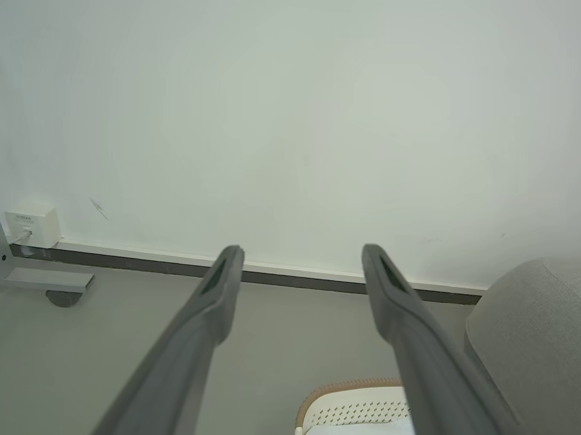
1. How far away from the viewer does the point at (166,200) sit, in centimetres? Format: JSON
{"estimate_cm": 70.3}
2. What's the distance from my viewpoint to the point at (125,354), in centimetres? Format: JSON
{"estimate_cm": 58.6}
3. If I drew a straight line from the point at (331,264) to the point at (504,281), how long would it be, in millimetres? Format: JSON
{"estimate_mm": 399}
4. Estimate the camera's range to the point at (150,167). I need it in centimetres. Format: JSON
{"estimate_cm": 66.3}
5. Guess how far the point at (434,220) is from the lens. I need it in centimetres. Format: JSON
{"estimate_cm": 75.3}
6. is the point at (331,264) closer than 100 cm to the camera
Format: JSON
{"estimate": true}
